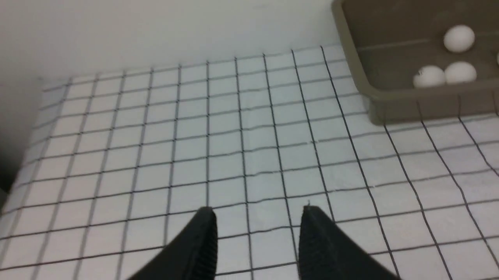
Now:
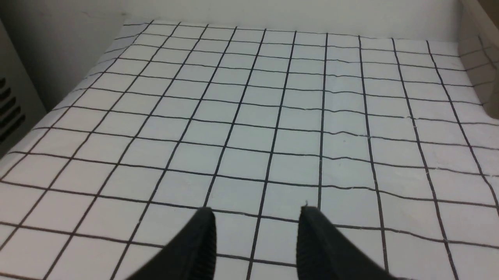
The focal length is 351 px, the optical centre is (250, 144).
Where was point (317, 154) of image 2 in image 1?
[243, 202]
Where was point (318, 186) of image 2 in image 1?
[247, 233]
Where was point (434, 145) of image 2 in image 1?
[331, 167]
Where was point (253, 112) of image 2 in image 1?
[185, 170]
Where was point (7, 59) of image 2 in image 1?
out of view
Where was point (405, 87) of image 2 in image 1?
[306, 109]
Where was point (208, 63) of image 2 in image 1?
[135, 121]
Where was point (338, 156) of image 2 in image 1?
[260, 198]
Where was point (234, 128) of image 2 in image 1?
[173, 192]
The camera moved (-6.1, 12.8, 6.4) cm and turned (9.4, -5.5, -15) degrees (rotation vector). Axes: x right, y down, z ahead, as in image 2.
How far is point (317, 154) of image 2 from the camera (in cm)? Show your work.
Same point in image 1: (243, 202)
Lens distortion: small
Without the rotation = (243, 202) rotated by (-9.4, 5.5, 15) degrees = (254, 263)
Shift in y = 263 - 154 = 109 px
Pixels from centre = 263 - 144 = 119 px
Depth = (focal length * move down - pixels from centre * move ahead) / shift = (351 * 12.8 - 119 * 6.4) / 109 = (4492.8 - 761.6) / 109 = 3731.2 / 109 = 34.2 cm
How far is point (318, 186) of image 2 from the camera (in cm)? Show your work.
Same point in image 1: (247, 233)
Lens distortion: small
Without the rotation = (247, 233) rotated by (-9.4, 5.5, 15) degrees = (249, 297)
Shift in y = 297 - 186 = 111 px
Pixels from centre = 297 - 144 = 153 px
Depth = (focal length * move down - pixels from centre * move ahead) / shift = (351 * 12.8 - 153 * 6.4) / 111 = (4492.8 - 979.2) / 111 = 3513.6 / 111 = 31.7 cm
